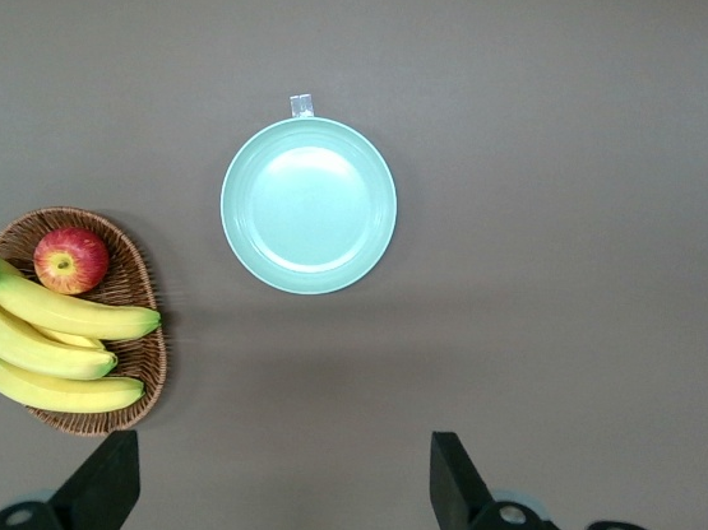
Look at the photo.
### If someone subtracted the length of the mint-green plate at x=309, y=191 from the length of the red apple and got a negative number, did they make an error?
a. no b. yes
a.

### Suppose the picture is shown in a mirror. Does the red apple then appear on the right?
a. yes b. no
a.

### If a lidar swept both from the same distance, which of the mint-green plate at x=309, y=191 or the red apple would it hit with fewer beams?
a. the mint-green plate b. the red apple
b.

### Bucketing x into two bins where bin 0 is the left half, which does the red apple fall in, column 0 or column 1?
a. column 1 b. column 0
b.

